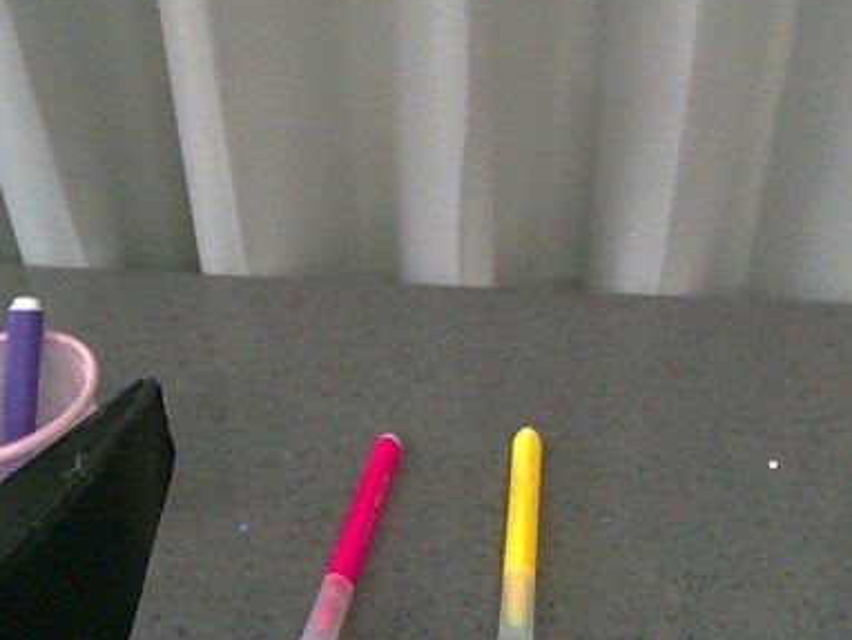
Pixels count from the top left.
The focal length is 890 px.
Put a dot at the midpoint of the purple pen at (27, 317) and the pink pen at (344, 569): is the pink pen at (344, 569) to the dot's left or right?
Answer: right
Moving the purple pen at (27, 317) the least distance sideways to touch a side border, which border, right or left, would it touch?
Answer: left
